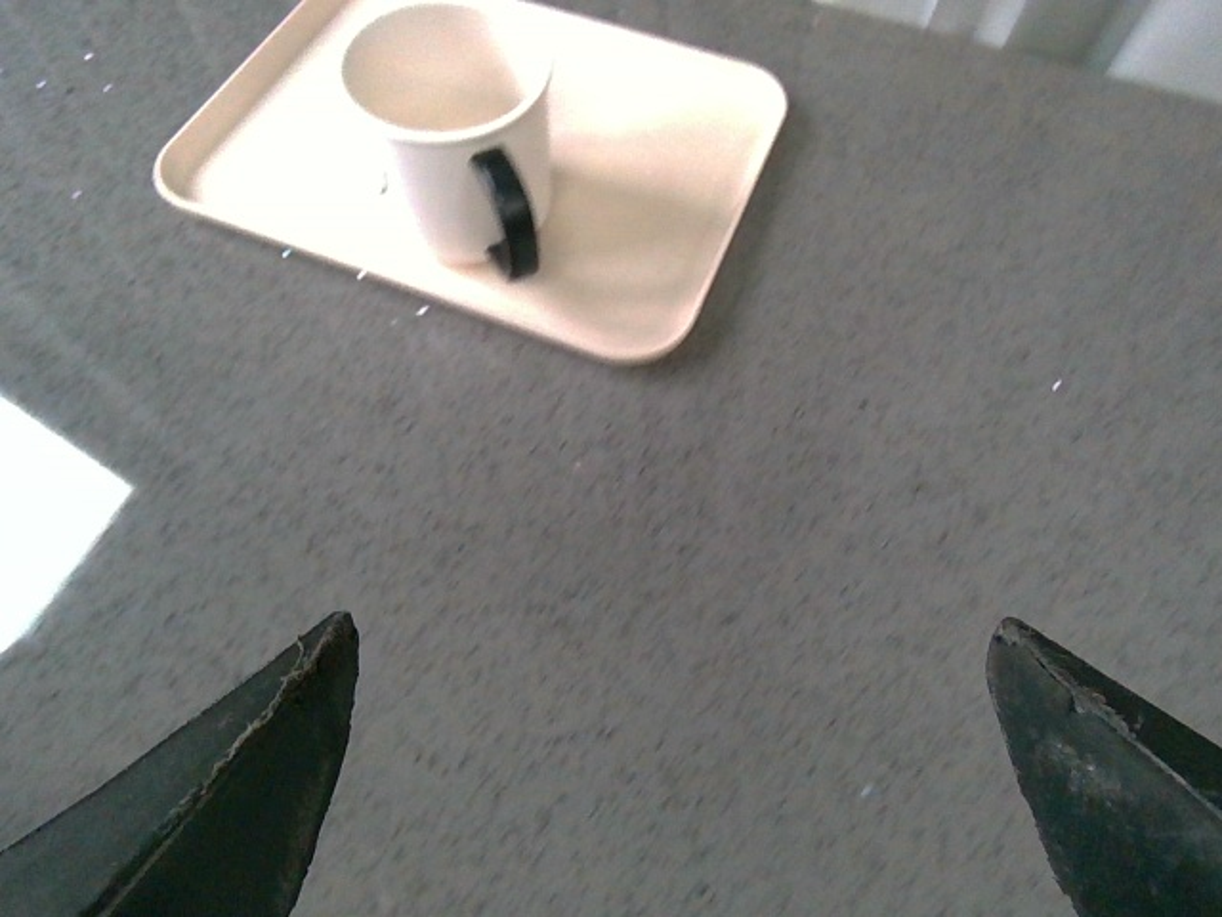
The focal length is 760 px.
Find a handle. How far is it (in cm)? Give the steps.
Pixel: (516, 253)
Edges: (493, 147), (519, 278)
Apparent size = √((519 - 493)² + (278 - 147)²) = 134 px
Actual size ≈ 5.9 cm
Depth = focal length · actual size / apparent size = 760 · 5.9 / 134 = 33.5 cm
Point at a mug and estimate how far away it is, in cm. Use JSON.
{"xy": [447, 77], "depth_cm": 36.7}
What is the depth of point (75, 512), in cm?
32.9
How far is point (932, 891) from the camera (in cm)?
27.3
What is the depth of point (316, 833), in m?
0.088
